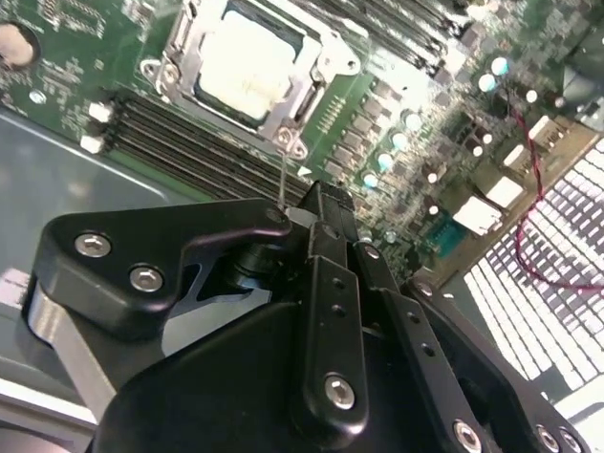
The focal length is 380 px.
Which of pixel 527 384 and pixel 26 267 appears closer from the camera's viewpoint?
pixel 527 384

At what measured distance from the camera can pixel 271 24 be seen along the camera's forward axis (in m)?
0.190

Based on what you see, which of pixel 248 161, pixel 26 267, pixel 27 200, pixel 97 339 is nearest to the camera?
pixel 97 339

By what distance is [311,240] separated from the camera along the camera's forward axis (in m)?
0.116

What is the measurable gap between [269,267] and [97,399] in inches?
2.28

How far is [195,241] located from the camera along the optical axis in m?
0.089

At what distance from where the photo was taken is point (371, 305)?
10.6 centimetres

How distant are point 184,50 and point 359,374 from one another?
0.188 meters

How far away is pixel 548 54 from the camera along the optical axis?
0.196 meters

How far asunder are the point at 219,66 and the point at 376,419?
7.27 inches

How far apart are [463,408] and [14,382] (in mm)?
125

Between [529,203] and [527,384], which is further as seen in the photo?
[529,203]

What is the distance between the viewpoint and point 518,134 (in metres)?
0.212

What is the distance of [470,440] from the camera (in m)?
0.065

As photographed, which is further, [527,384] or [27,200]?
[27,200]

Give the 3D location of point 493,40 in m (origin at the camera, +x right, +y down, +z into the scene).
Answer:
(0.099, -0.096, 0.193)

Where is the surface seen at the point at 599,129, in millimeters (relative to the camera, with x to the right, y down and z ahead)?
(145, -47, 182)

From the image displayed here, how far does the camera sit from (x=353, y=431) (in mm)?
60

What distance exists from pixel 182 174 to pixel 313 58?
0.351ft

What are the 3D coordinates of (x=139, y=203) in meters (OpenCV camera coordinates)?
(-0.097, -0.014, 0.225)

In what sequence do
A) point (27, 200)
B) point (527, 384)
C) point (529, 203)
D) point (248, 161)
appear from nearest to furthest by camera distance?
point (527, 384) → point (27, 200) → point (529, 203) → point (248, 161)

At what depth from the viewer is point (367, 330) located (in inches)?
3.76

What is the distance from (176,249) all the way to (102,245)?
0.048 feet
